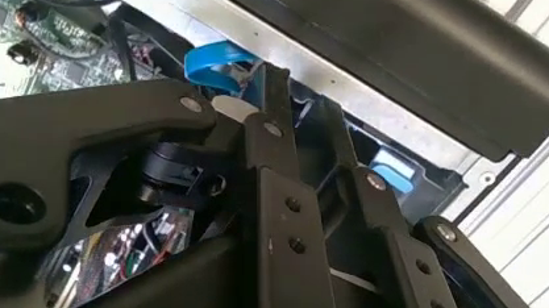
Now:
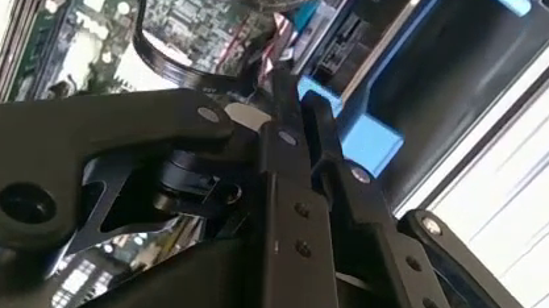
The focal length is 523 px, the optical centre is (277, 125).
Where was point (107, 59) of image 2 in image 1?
hidden
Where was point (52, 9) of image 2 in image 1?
out of view
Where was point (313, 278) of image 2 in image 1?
on the gripper
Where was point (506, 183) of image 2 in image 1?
hidden
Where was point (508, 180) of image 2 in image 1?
hidden
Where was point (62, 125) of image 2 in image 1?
on the gripper
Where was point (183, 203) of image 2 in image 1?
on the gripper
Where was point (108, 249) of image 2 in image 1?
out of view
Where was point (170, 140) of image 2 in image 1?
on the gripper
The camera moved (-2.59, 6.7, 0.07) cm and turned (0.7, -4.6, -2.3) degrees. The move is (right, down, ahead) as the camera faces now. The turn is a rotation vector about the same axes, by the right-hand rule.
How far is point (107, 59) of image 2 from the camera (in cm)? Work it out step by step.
In image 1: hidden, so can't triangulate
Estimated depth ≈ 38.0 cm
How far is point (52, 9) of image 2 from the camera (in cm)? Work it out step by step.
In image 1: out of view, so can't triangulate
Estimated depth ≈ 35.6 cm
